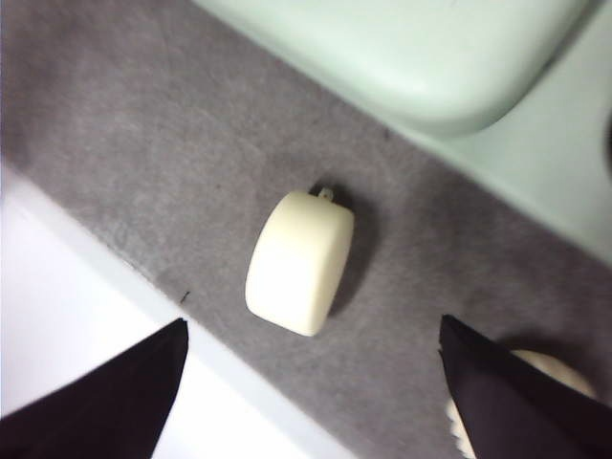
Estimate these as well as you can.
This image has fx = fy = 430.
the spot at (584, 160) camera depth	13.1 centimeters
how much farther the spot at (347, 313) is than the spot at (460, 23)	10.8 centimeters
the spot at (189, 143) vs the smooth cream-white block bun at (298, 261) farther	The spot at (189, 143)
line length the spot at (584, 160) to the smooth cream-white block bun at (298, 261)	10.7 centimeters
z offset the spot at (316, 427) from the spot at (32, 436)	15.7 centimeters
camera range to the spot at (165, 43)	24.1 centimeters
